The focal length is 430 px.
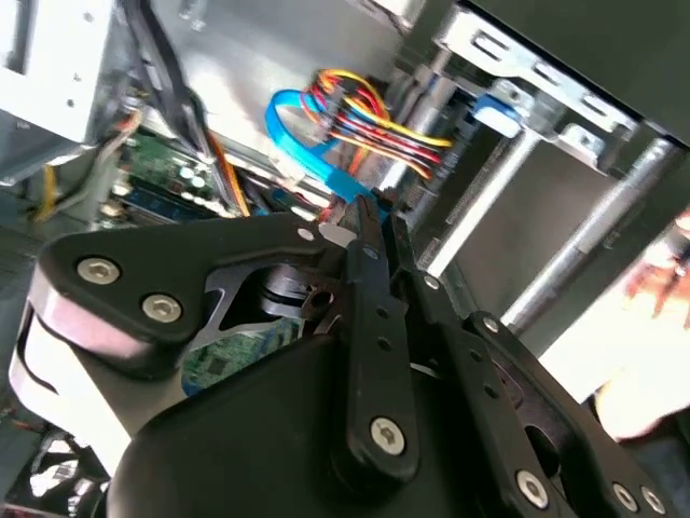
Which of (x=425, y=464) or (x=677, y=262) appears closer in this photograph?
(x=425, y=464)

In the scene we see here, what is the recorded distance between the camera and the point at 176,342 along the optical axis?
2.73 inches

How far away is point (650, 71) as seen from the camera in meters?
0.141

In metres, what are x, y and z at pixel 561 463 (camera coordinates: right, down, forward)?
(0.048, 0.046, 0.094)

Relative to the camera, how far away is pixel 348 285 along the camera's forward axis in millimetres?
106

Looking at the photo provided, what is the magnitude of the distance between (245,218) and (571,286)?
14.5 centimetres

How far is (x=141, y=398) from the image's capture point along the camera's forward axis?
0.068 meters

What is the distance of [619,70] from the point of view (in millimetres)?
140

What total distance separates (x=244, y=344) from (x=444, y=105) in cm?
29.9

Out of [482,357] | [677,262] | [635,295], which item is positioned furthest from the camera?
[635,295]

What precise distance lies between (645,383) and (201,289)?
1.694 feet

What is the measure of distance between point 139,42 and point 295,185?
0.123 m

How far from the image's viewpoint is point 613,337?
1.400 feet

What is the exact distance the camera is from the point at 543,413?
0.330 feet

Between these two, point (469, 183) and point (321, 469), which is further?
point (469, 183)

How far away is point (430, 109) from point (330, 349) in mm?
123

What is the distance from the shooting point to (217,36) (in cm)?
28.7

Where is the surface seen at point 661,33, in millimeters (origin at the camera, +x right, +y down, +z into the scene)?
(102, -71, 135)

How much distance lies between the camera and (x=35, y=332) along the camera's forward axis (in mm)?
73

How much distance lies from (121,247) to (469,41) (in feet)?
0.402

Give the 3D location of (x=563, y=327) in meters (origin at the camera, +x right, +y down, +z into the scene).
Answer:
(0.100, 0.033, 0.193)

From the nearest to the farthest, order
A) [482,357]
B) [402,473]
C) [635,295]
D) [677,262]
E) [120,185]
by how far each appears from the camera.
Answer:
[402,473] < [482,357] < [120,185] < [677,262] < [635,295]

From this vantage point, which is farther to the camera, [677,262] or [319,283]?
[677,262]
